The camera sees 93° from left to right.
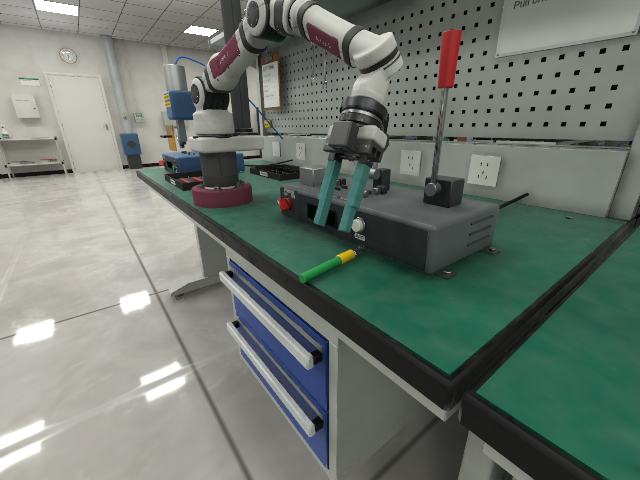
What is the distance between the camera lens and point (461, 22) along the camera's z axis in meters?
0.888

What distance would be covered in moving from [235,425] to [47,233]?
3.231 meters

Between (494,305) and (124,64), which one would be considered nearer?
(494,305)

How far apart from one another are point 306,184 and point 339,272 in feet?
1.002

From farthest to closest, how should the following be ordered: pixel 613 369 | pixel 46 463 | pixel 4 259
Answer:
1. pixel 4 259
2. pixel 46 463
3. pixel 613 369

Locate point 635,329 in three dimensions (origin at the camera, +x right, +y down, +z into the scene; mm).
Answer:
(342, 97, 328)

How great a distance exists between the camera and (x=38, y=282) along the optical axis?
6.831 ft

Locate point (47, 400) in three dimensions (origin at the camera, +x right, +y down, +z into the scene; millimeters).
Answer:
(-1063, 626, 1179)

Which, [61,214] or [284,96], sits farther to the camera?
[61,214]

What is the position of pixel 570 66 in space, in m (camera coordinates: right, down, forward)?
(0.598, -0.414, 0.722)

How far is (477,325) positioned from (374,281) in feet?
0.467

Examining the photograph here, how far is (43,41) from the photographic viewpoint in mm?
6267

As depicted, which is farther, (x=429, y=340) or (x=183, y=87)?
(x=183, y=87)

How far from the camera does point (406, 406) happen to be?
2.244 feet

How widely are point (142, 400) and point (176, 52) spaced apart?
898.8 cm

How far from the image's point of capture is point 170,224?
3.281 metres

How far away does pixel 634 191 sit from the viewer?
2.186 ft

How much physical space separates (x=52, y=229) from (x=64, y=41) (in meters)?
5.901

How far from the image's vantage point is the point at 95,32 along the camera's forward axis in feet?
21.278

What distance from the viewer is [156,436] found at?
1.036m

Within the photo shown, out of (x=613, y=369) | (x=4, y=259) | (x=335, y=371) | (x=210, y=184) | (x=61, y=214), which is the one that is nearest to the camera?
(x=613, y=369)

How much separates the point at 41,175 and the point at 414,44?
28.884 ft

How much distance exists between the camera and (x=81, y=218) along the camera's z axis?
354.0 cm
